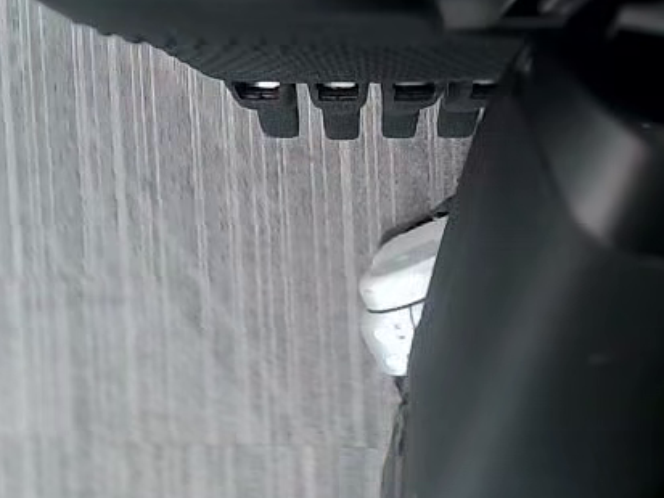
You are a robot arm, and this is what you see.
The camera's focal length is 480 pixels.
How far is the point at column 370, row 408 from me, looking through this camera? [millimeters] Approx. 640 millimeters.
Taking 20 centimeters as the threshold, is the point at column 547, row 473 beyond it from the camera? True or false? False.
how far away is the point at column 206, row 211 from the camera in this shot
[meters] Approx. 0.651 meters.
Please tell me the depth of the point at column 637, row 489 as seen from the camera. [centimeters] Approx. 6.4 centimeters.
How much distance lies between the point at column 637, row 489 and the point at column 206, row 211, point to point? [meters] Approx. 0.628 meters.
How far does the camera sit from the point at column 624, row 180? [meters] Approx. 0.046 meters.
